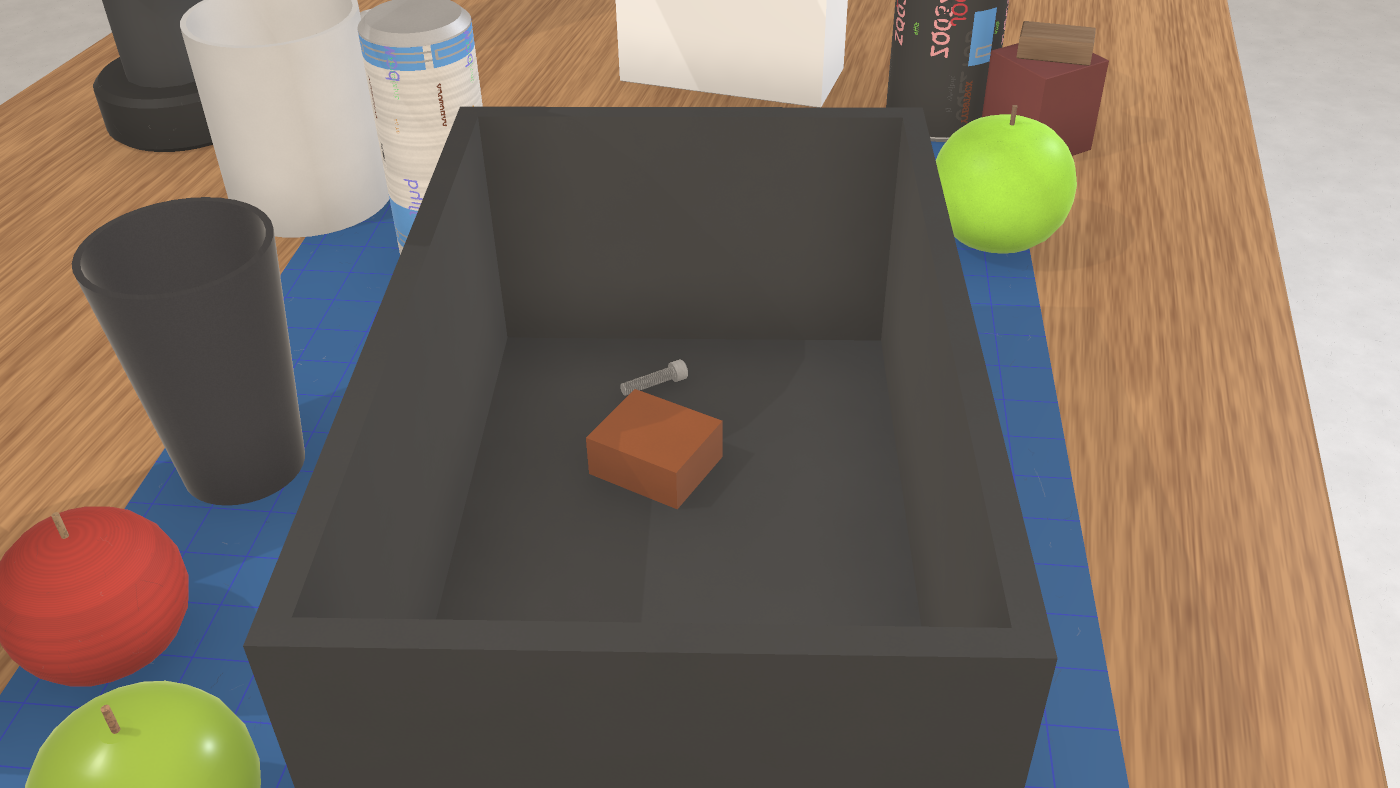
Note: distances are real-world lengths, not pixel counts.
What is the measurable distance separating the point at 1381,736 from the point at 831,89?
0.98m

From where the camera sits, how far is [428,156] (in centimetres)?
60.7

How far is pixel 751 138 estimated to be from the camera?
53.9 cm

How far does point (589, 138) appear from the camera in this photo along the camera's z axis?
54.2 cm

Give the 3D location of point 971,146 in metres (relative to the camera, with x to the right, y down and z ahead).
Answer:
(0.137, -0.125, 0.633)

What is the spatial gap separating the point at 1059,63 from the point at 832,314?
24.3 cm

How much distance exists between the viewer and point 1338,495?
1.61 m

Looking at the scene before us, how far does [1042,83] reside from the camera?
707 mm

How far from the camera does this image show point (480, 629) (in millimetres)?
313

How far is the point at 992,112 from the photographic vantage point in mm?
752

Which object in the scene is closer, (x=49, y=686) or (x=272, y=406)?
(x=49, y=686)

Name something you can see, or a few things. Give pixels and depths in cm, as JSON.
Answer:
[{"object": "cup", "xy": [202, 339], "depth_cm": 46.3}]

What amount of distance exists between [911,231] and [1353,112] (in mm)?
2344

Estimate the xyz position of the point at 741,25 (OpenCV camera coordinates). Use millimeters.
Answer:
(26, -233, 791)

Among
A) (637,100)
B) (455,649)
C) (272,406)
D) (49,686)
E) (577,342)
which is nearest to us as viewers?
(455,649)

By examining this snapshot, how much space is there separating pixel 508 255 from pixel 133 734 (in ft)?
0.93

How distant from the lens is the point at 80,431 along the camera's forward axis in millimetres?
563

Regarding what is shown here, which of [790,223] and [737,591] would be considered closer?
[737,591]
